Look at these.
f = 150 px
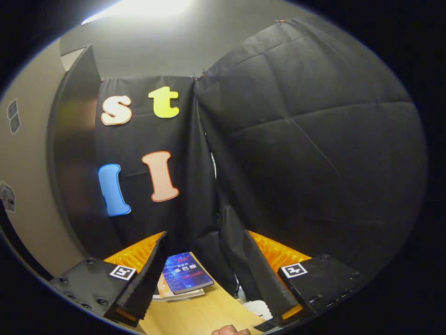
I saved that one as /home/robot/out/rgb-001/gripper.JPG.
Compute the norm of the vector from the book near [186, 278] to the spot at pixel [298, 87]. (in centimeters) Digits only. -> 87.5
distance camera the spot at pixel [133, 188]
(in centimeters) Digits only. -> 68.7
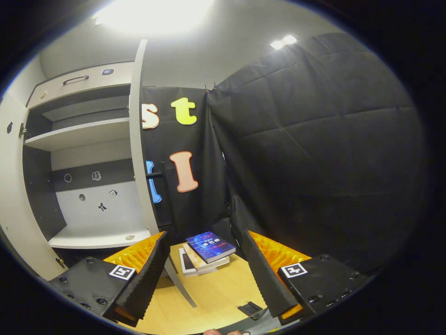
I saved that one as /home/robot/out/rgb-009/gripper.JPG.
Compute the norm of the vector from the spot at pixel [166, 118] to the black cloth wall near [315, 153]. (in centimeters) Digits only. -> 98.3
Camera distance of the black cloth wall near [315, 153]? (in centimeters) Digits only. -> 56.6
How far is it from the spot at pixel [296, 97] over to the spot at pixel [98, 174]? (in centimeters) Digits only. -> 102.0
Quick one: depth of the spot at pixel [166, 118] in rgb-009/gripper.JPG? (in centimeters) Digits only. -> 97.7
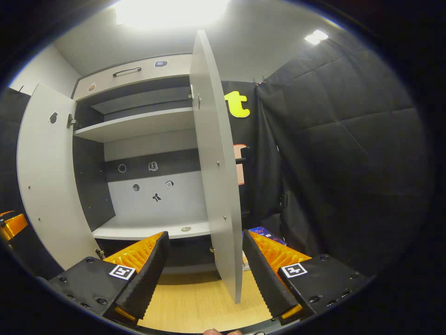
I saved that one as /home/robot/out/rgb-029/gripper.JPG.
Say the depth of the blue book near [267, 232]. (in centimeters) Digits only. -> 73.5
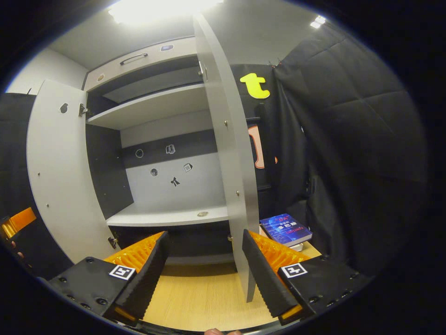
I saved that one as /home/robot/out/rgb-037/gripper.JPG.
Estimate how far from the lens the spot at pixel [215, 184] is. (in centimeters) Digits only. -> 67.3
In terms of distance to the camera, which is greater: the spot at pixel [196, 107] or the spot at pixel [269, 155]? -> spot at pixel [269, 155]
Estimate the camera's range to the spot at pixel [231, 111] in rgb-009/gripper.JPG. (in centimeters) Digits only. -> 98.4
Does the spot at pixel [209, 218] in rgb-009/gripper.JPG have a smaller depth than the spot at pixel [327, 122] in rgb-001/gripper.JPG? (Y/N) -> N
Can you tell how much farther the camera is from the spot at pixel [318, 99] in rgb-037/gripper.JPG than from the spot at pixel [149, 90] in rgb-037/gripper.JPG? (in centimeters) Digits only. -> 9.5
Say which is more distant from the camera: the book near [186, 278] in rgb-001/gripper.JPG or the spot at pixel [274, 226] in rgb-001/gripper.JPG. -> spot at pixel [274, 226] in rgb-001/gripper.JPG
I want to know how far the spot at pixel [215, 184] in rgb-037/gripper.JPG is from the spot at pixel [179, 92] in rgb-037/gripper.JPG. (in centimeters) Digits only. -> 46.4
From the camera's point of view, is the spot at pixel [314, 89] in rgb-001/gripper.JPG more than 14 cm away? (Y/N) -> Y
